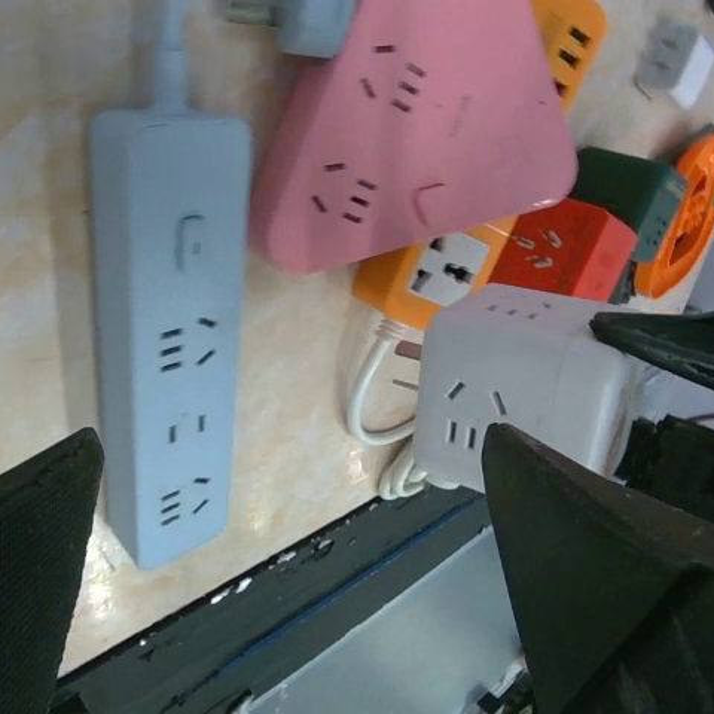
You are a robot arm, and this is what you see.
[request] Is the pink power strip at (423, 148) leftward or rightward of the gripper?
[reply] Should be right.
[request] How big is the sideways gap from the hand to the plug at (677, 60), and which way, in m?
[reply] Estimate: 0.242 m to the right.
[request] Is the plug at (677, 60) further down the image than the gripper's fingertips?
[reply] No.
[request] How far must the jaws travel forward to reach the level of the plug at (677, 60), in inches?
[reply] 12.8 in in the pointing direction.
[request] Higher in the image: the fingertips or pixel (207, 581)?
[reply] In the image, the fingertips appear higher than pixel (207, 581).
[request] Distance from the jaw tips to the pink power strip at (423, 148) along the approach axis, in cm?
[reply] Approx. 12.7 cm.
